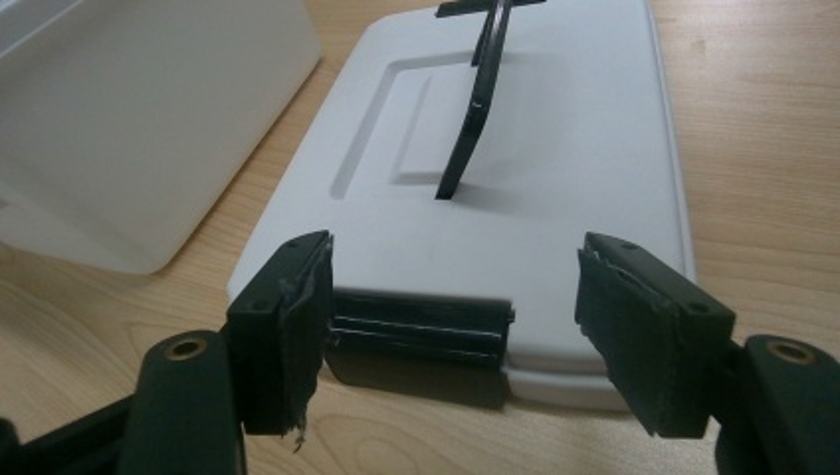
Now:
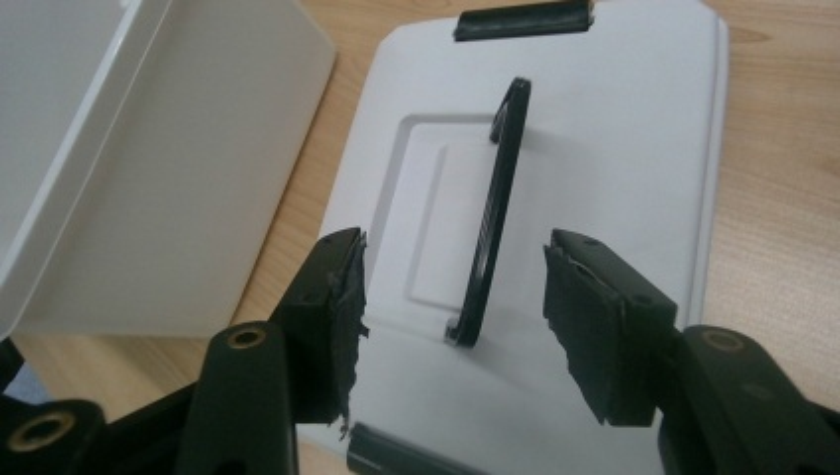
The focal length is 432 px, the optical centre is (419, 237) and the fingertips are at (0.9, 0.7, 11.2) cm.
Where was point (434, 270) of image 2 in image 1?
[422, 152]
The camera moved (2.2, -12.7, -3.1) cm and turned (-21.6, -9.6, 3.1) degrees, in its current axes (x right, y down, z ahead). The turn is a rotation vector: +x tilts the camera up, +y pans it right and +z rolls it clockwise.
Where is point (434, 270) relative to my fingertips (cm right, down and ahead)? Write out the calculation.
In image 1: (422, 152)
Lens distortion: small
With the camera's turn undone = (422, 152) rotated by (21.6, 9.6, -3.1) degrees = (492, -46)
Disparity in y = -46 − 270 = -316 px
Pixels from centre = -46 − 237 = -283 px
Depth = (focal length × move down − pixels from centre × move ahead) / disparity = (432 × (-12.7) − (-283) × (-3.1)) / (-316) = (-5486.4 − 877.3) / (-316) = -6363.7 / (-316) = 20.1 cm
Right of the camera = (x − centre x) × depth / focal length = (434 − 419) × 20.1 / 432 = 0.7 cm
Down from the camera = (y − centre y) × depth / focal length = (270 − 237) × 20.1 / 432 = 1.5 cm
From the fingertips = (right, down, depth) − fingertips = (0.7, 1.5, 20.1) − (0.9, 0.7, 11.2) = (-0.2, 0.8, 8.9) cm
If I closed now, would that point be between the fingertips? no
